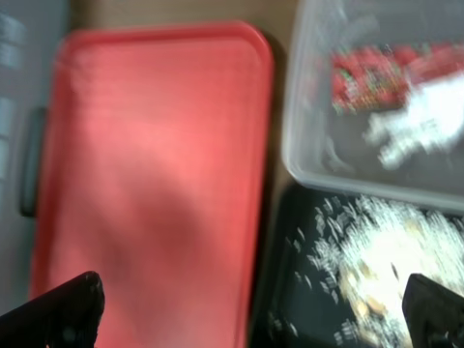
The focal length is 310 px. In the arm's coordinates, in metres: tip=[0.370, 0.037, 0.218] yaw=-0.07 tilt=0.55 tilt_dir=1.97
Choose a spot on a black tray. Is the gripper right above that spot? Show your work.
Black tray: pixel (289, 304)
Where the gripper would land: (315, 220)
Error right in the image: about -0.026 m
Error up in the image: about -0.084 m
Image right, in the arm's axes = (cos(yaw), sin(yaw)) = (cos(-0.07), sin(-0.07)) = (0.998, -0.070)
Image up, in the arm's axes = (-sin(yaw), cos(yaw)) = (0.070, 0.998)
Move = error right * image right + error up * image up = -0.026 * (0.998, -0.070) + (-0.084) * (0.070, 0.998) = (-0.032, -0.082) m
Goal = tip + move = (0.370, 0.037) + (-0.032, -0.082) = (0.338, -0.045) m
Length of the move = sqrt((-0.032)^2 + (-0.082)^2) = 0.088 m
Lined up (within 0.02 m)? 0.088 >= 0.02, so no
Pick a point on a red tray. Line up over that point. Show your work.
Red tray: pixel (158, 122)
Where the gripper would land: (315, 220)
Error right in the image: about -0.183 m
Error up in the image: about 0.110 m
Image right, in the arm's axes = (cos(yaw), sin(yaw)) = (cos(-0.07), sin(-0.07)) = (0.998, -0.070)
Image up, in the arm's axes = (-sin(yaw), cos(yaw)) = (0.070, 0.998)
Move = error right * image right + error up * image up = -0.183 * (0.998, -0.070) + 0.110 * (0.070, 0.998) = (-0.175, 0.123) m
Goal = tip + move = (0.370, 0.037) + (-0.175, 0.123) = (0.195, 0.160) m
Length of the move = sqrt((-0.175)^2 + 0.123^2) = 0.214 m
Already lined up (within 0.02 m)? 0.214 >= 0.02, so no
